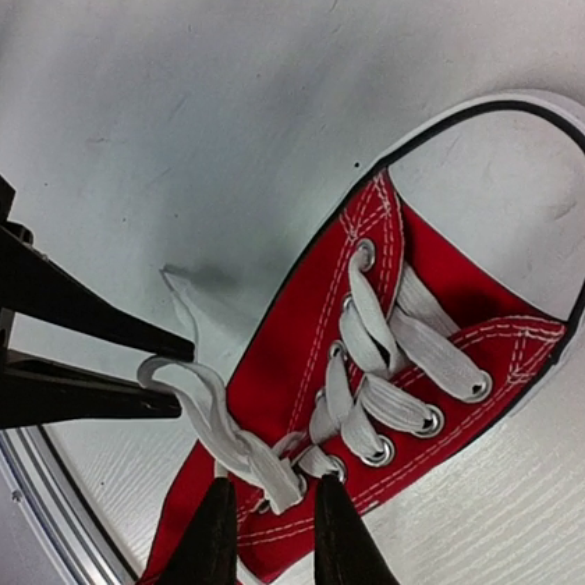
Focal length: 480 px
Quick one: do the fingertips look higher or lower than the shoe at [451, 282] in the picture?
Lower.
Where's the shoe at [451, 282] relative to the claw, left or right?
Right.
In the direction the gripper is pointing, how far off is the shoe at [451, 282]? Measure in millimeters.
43 mm.
